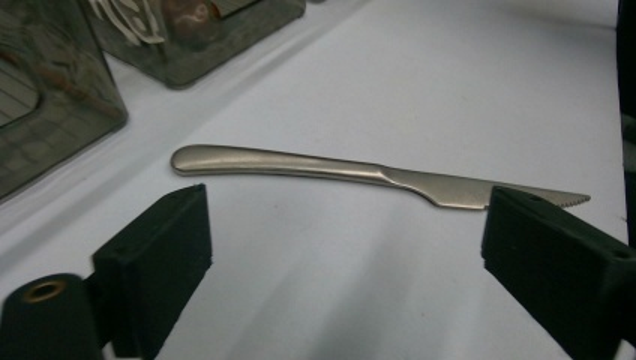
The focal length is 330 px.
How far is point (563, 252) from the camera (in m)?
0.07
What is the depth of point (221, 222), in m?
0.15
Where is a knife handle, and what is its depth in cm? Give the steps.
Pixel: (197, 159)
Edge pixels: (171, 158), (387, 170)
Apparent size = sqrt((387 - 171)**2 + (170 - 158)**2) = 216 px
True size ~ 11.2 cm
Depth = focal length * true size / apparent size = 330 * 11.2 / 216 = 17.1 cm
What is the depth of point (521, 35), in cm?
31.4
